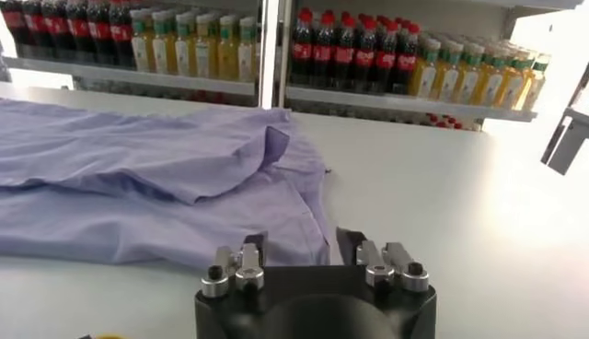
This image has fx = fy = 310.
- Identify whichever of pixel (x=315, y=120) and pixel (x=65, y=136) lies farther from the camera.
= pixel (x=315, y=120)
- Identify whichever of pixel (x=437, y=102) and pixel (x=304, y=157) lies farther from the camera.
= pixel (x=437, y=102)
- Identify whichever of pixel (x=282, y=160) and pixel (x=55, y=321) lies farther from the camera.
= pixel (x=282, y=160)
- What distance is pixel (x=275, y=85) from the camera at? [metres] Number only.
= 1.014
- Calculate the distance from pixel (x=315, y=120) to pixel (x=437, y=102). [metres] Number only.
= 0.685
